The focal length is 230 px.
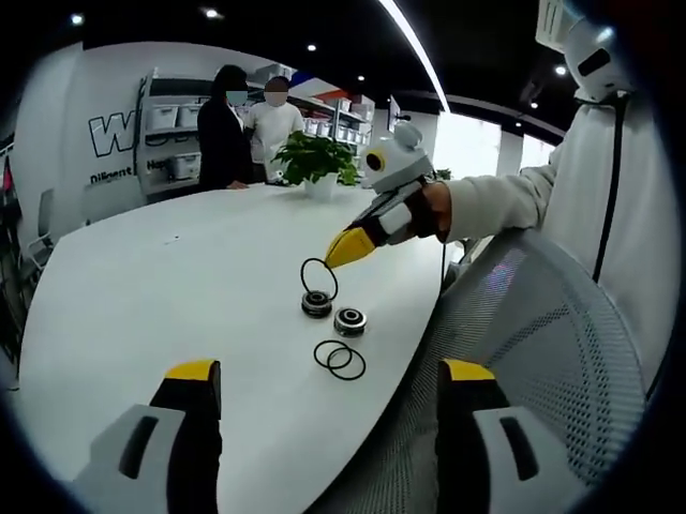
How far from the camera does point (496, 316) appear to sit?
0.21 m

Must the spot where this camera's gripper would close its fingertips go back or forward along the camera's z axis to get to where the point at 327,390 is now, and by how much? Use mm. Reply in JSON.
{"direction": "forward", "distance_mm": 87}

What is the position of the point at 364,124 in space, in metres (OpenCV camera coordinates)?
(0.552, -2.794, 4.023)

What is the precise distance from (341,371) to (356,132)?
4431mm

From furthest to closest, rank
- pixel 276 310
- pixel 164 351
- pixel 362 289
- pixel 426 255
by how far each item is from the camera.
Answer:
pixel 426 255
pixel 362 289
pixel 276 310
pixel 164 351

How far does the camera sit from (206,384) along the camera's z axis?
0.247ft

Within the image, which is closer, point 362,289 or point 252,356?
point 252,356

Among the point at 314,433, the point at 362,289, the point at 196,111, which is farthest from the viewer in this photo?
the point at 196,111

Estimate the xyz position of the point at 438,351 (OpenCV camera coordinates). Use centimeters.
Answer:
(13.3, 11.9, 26.1)

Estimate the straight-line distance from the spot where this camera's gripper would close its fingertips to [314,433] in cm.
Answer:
10.5

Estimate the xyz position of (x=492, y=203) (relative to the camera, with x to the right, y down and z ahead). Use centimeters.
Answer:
(21.4, -7.9, 25.4)

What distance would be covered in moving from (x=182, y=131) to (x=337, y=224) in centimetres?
194.5

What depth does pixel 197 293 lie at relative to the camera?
0.31m

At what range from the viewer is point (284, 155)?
33.74 inches

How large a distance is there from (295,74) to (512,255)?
405.9 cm

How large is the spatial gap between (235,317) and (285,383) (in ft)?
0.41

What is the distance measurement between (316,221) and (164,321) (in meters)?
0.53

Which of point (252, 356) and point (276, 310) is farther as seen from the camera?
point (276, 310)

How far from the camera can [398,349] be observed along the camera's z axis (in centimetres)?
26.1

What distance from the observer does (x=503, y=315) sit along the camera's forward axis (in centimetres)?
19.9

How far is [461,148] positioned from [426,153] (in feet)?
18.20

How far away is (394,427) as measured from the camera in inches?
6.86

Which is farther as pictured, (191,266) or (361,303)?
(191,266)

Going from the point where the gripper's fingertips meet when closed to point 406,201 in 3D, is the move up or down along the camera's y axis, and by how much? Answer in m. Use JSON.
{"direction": "up", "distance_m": 0.121}

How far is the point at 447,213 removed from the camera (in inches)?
10.18

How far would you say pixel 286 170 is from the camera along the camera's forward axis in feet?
3.00

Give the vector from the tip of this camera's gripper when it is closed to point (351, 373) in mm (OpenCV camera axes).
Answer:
(11, 63, 110)
